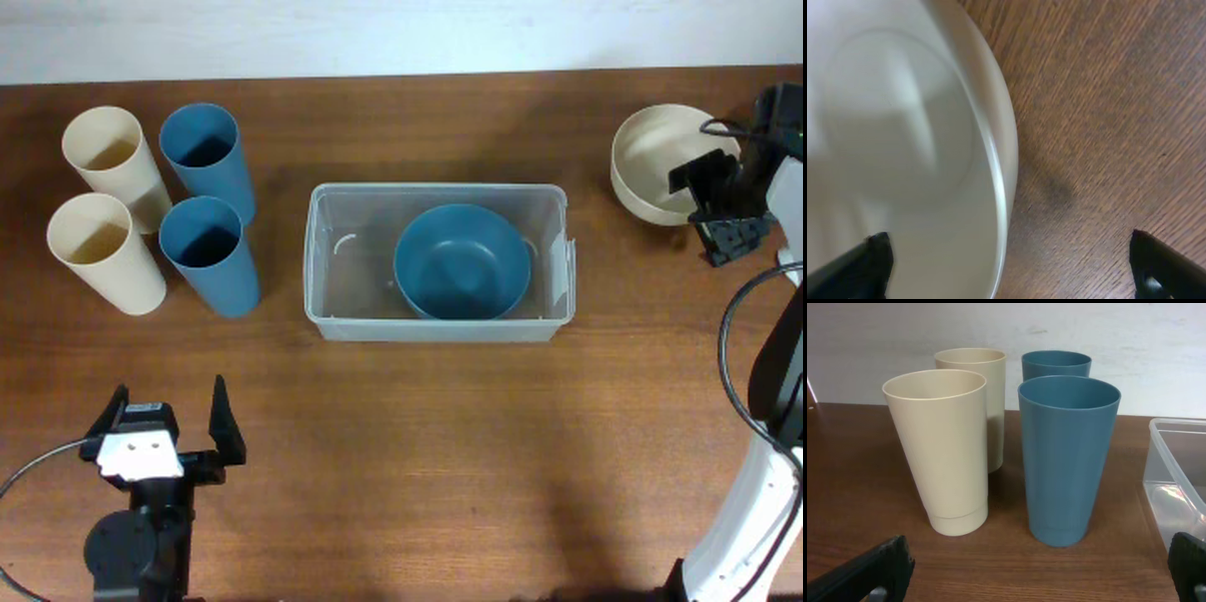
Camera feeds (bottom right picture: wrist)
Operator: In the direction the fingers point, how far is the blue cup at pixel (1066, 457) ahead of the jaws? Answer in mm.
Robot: roughly 131 mm
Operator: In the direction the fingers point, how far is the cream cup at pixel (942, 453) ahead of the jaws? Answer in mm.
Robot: roughly 145 mm
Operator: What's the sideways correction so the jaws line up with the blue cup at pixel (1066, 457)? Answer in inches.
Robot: 0.8 in to the right
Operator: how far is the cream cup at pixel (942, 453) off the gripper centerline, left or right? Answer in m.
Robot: 0.089 m to the left
